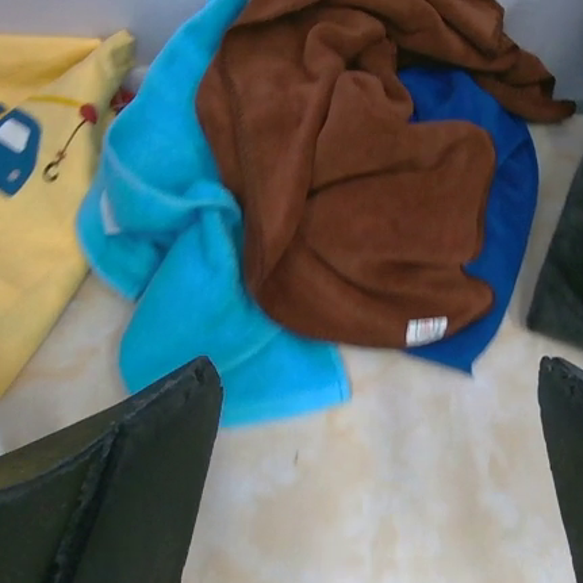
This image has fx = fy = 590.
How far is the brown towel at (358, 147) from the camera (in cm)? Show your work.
True size ≈ 18.4 cm
Edge pixels: (203, 81), (484, 201)
Apparent size = √((484 - 203)² + (201 - 81)²) = 306 px
Depth = focal length × true size / apparent size = 590 × 18.4 / 306 = 35.5 cm
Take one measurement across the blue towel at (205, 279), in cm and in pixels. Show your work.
True size ≈ 22.1 cm
Edge pixels: (150, 66), (243, 424)
Apparent size = √((243 - 150)² + (424 - 66)²) = 370 px
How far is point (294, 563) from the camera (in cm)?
31.3
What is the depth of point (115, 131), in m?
0.335
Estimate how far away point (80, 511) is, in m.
0.079
